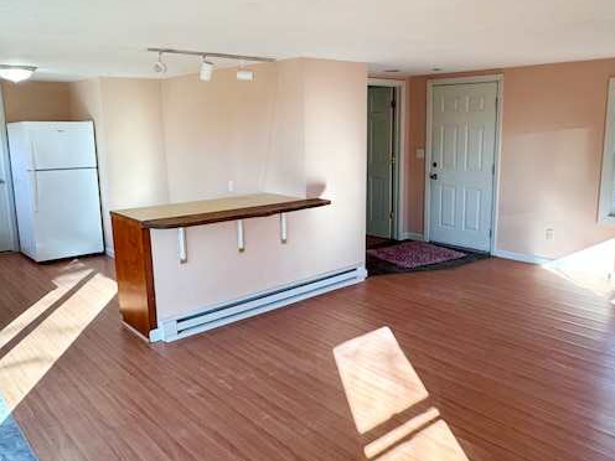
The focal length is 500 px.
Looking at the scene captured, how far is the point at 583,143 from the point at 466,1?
3239 mm

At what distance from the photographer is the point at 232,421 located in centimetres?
278

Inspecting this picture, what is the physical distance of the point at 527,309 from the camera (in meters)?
4.23

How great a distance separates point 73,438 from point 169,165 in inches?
164

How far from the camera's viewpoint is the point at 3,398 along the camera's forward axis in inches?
123

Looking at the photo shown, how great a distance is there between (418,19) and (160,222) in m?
2.17

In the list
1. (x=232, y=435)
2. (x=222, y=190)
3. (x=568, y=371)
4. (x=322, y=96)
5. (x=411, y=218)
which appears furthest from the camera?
(x=411, y=218)

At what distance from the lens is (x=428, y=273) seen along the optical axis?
5.31 metres

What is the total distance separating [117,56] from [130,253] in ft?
5.42

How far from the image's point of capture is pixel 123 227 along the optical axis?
3987mm

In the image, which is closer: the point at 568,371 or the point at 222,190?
the point at 568,371

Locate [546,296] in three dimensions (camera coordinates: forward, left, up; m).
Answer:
(4.49, -2.18, -0.61)

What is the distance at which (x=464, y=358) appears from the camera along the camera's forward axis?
339 centimetres

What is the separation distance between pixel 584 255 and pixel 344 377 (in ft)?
10.8

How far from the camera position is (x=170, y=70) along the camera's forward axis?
5.17 metres

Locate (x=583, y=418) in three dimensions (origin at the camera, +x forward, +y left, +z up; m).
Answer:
(2.65, -1.49, -1.01)

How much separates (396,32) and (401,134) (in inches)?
130

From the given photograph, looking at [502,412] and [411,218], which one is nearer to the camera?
[502,412]

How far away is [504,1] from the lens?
237 centimetres

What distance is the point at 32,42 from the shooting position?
3.61m

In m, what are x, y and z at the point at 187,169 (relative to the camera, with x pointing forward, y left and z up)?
(6.01, 1.40, 0.73)

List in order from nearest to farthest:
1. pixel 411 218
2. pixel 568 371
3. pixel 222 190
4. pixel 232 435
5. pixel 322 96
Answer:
pixel 232 435 → pixel 568 371 → pixel 322 96 → pixel 222 190 → pixel 411 218
